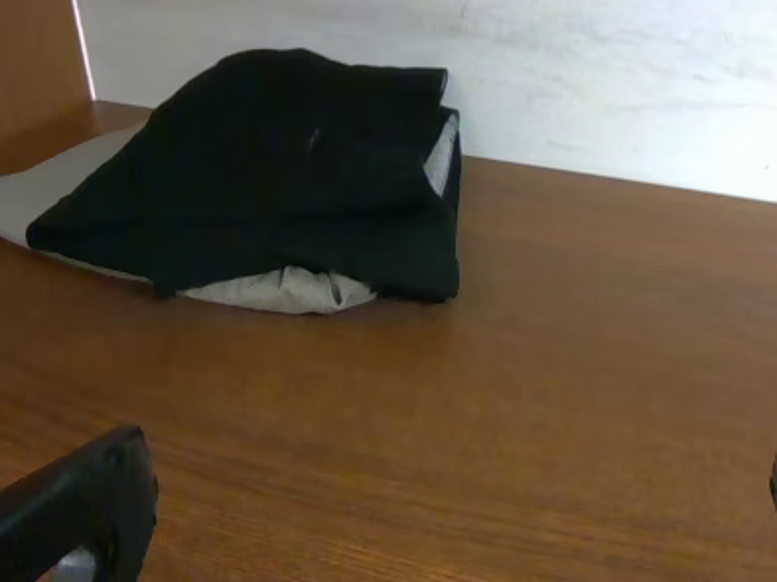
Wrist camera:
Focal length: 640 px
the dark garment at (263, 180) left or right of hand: Left
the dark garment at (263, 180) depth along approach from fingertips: 353 mm
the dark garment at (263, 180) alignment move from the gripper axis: Left 147 mm, then down 96 mm
